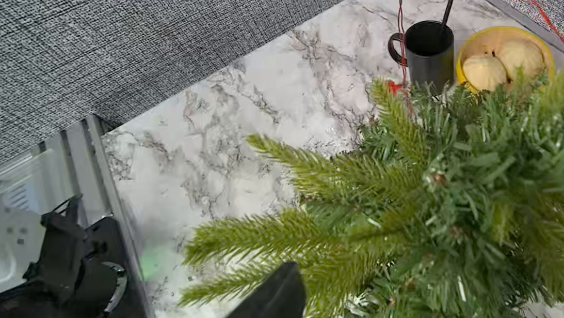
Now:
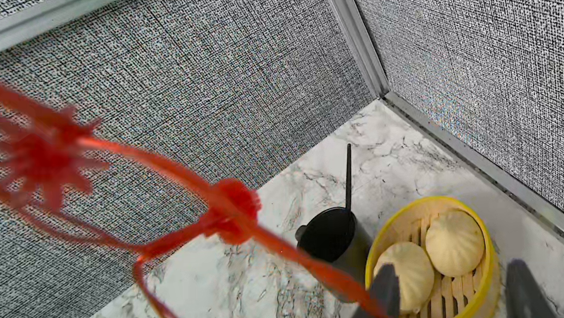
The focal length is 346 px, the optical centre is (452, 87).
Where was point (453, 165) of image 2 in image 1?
[502, 16]
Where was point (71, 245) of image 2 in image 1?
[159, 26]
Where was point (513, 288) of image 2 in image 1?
on the gripper
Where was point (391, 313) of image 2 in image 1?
on the gripper
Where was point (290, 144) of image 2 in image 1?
out of view
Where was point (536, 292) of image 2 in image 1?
on the gripper
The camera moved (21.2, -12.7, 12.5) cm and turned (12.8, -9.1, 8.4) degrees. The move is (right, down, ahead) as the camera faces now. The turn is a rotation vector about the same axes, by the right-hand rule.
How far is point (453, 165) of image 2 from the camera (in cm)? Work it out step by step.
In image 1: (502, 16)
Lens distortion: small, but non-square pixels can throw off triangulation
Depth ≈ 62.6 cm
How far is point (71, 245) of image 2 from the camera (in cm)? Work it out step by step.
In image 1: (159, 26)
Lens distortion: small, but non-square pixels can throw off triangulation
Depth ≈ 57.8 cm
